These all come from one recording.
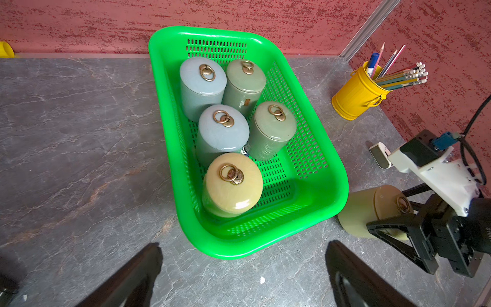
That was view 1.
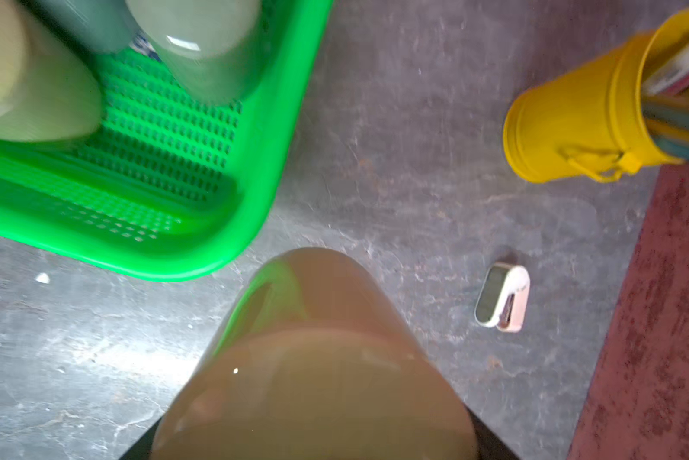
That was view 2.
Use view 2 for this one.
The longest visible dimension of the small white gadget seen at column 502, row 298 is 6.3 cm.
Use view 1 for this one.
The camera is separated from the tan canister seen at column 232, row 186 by 21.8 cm.
